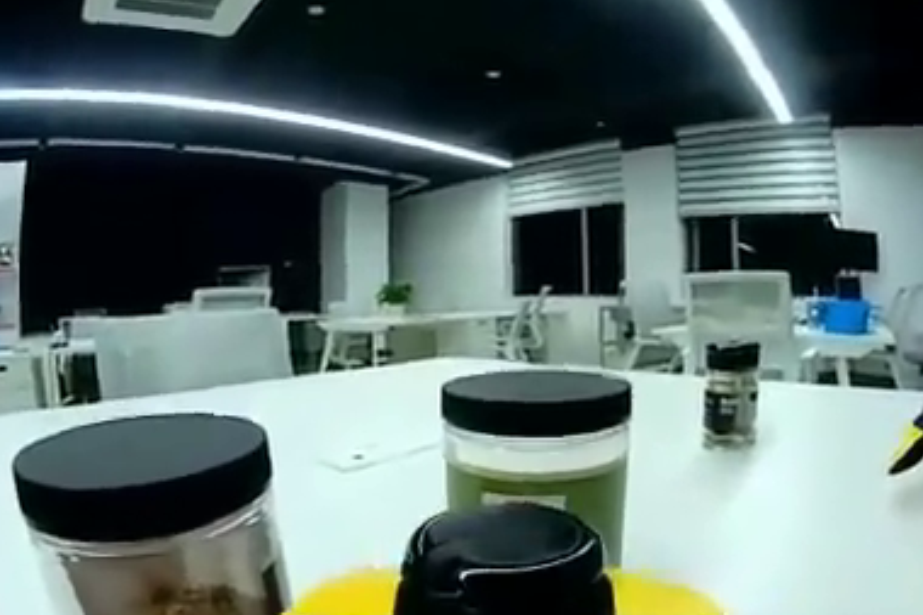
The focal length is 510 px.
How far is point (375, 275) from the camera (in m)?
6.356
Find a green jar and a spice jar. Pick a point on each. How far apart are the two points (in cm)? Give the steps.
Green jar: pixel (535, 436), depth ≈ 18.9 cm
Spice jar: pixel (151, 514), depth ≈ 9.4 cm
Offset in the image plane ≈ 9.4 cm
Depth offset = 18.9 - 9.4 = 9.5 cm
Straight-line distance = √(offset in the image plane² + depth offset²) = √(9.4² + 9.5²) = 13.4 cm
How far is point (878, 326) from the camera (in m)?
2.160
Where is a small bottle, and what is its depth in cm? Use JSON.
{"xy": [729, 404], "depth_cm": 48.0}
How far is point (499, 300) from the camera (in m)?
5.883
